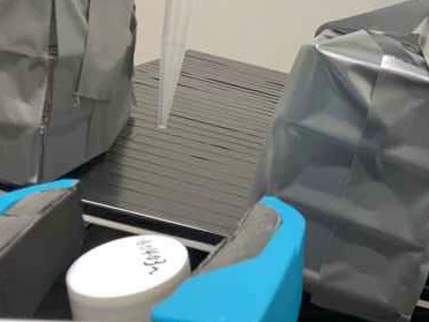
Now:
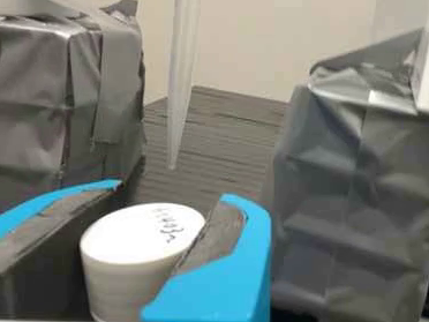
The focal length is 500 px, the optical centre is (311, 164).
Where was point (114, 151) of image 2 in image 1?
[101, 109]
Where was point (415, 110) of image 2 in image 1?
out of view
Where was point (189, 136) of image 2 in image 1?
[181, 100]
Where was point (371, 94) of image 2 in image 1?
[384, 58]
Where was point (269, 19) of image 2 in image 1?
out of view
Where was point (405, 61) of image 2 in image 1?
[415, 31]
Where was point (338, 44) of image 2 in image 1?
[339, 13]
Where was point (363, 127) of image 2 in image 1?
[373, 94]
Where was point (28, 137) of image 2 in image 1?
[6, 87]
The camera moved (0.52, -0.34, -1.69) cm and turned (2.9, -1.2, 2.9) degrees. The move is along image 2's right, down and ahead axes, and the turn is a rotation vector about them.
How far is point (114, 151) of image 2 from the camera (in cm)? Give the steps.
Match in image 1: (101, 109)
Lens distortion: small
Corrected for the turn = (101, 109) rotated by (-2.9, 1.2, -2.9) degrees = (112, 145)
Parallax in y = 145 - 151 = -6 px, too small to triangulate
Depth ≈ 33.7 cm
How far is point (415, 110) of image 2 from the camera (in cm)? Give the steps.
Match in image 1: out of view, so can't triangulate
Depth ≈ 22.5 cm
